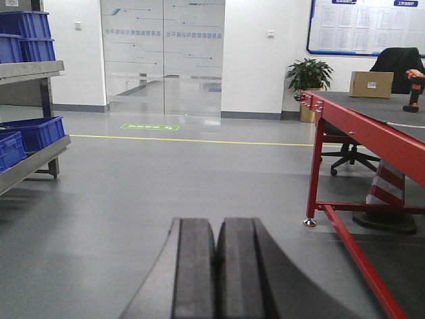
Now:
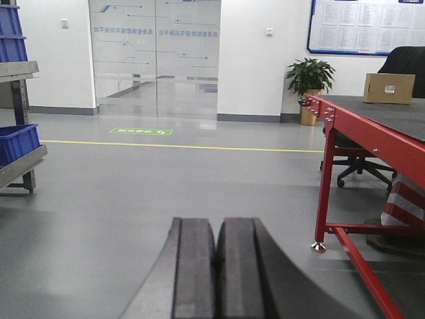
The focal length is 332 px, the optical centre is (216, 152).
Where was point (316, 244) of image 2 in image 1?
[308, 220]
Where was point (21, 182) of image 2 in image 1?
[47, 168]
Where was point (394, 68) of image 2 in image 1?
[384, 67]
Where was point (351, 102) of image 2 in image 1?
[339, 96]
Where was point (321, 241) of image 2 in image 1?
[312, 217]
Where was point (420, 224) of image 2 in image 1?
[399, 202]
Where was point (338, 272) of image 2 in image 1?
[326, 242]
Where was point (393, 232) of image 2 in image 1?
[375, 209]
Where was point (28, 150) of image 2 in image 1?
[56, 139]
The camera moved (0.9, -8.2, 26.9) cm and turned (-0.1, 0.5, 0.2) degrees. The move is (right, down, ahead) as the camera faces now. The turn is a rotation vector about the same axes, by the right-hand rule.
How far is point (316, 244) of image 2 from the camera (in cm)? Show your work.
In image 1: (308, 220)
Lens distortion: small
Without the rotation = (308, 220) rotated by (0.1, -0.5, -0.2) degrees = (305, 219)
Parallax in y = 219 − 244 = -25 px
Pixels from centre = 219 − 152 = 67 px
Depth = (focal length × move down − pixels from centre × move ahead) / parallax = (332 × (-8.2) − 67 × 26.9) / (-25) = (-2722.4 − 1802.3) / (-25) = -4524.7 / (-25) = 181.0 cm
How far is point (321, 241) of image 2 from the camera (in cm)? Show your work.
In image 1: (312, 217)
Lens distortion: small
Without the rotation = (312, 217) rotated by (0.1, -0.5, -0.2) degrees = (309, 216)
Parallax in y = 216 − 241 = -25 px
Pixels from centre = 216 − 152 = 64 px
Depth = (focal length × move down − pixels from centre × move ahead) / parallax = (332 × (-8.2) − 64 × 26.9) / (-25) = (-2722.4 − 1721.6) / (-25) = -4444 / (-25) = 177.8 cm
